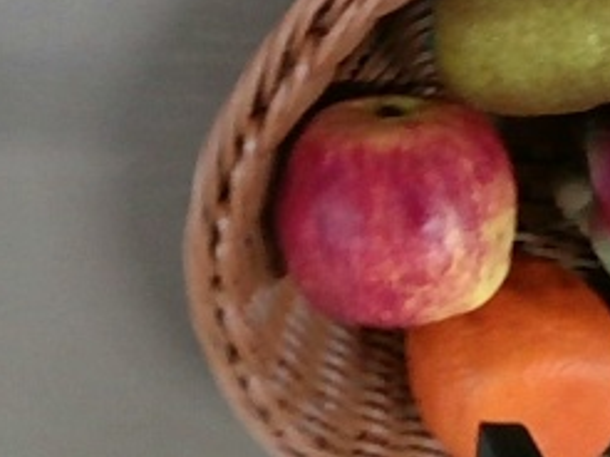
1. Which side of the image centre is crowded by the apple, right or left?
right
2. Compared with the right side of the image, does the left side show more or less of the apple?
less
